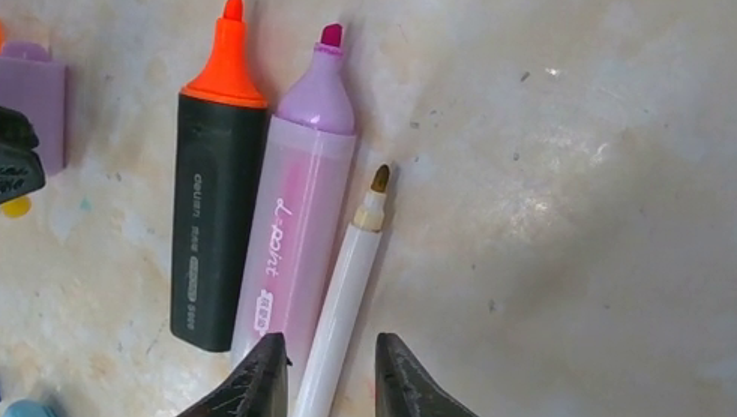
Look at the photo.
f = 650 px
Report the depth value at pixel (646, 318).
14.1 cm
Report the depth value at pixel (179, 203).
18.5 cm
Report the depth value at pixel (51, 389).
24.8 cm
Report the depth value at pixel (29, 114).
21.3 cm
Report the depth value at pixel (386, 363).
12.3 cm
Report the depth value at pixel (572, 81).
14.4 cm
